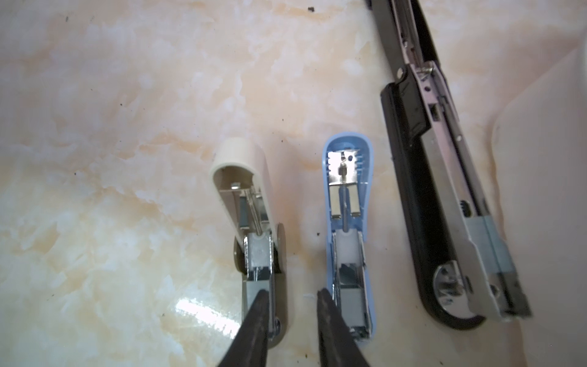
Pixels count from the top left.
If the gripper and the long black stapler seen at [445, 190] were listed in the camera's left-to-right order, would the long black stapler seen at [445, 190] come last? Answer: yes
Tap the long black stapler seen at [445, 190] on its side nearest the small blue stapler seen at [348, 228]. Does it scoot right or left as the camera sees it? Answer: right
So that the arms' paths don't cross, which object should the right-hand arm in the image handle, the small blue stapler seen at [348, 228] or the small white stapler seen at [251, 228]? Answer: the small blue stapler
